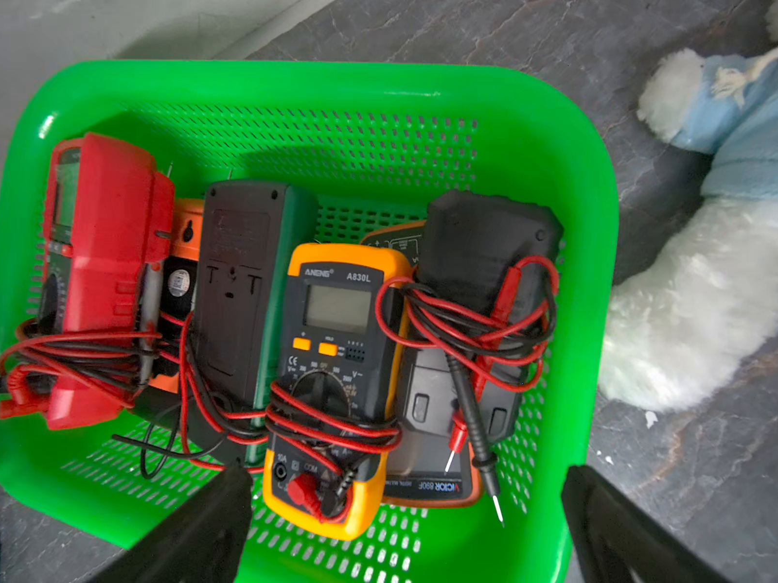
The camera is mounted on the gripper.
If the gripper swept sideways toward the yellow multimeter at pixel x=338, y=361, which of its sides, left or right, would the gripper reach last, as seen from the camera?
left
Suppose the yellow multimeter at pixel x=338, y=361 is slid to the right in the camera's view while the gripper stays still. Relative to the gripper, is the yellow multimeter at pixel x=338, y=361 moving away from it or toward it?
toward it
